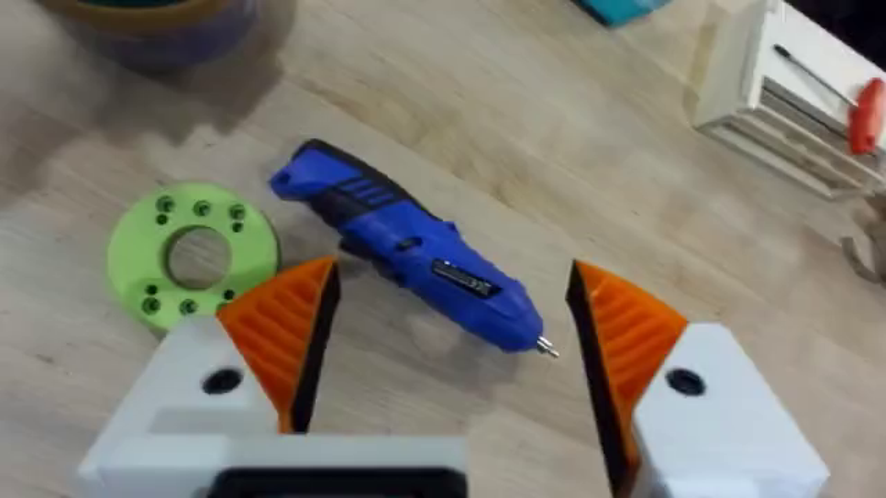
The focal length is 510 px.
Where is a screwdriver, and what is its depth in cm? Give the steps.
Location: (409, 256)
Endpoints: (400, 287), (446, 221)
Apparent size = sqrt((446 - 400)^2 + (287 - 221)^2) = 80 px
Actual size: about 5.1 cm
Depth = focal length * actual size / apparent size = 510 * 5.1 / 80 = 32.5 cm
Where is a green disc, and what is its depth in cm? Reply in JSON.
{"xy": [195, 256], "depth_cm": 31.4}
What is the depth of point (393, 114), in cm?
36.3
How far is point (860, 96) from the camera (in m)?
0.43
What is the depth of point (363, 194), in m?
0.31
